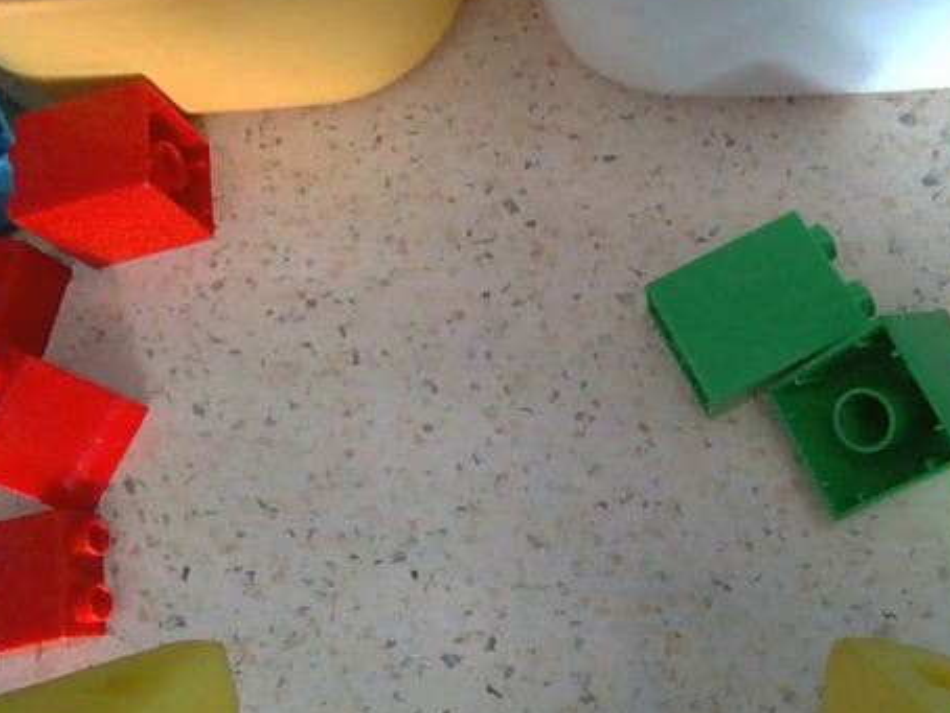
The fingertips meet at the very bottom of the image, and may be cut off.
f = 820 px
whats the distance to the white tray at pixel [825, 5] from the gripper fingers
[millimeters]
141mm

